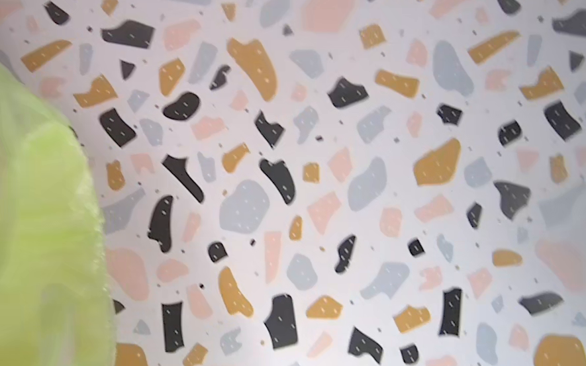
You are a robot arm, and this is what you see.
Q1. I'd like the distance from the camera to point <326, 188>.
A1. Depth: 53.3 centimetres.

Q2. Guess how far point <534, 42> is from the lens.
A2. Estimated at 60.3 centimetres.

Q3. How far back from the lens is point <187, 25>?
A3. Approximately 49.3 centimetres.

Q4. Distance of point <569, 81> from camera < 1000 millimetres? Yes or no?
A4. yes

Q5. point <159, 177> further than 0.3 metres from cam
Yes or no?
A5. yes

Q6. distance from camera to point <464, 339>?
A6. I'd estimate 57.4 centimetres.

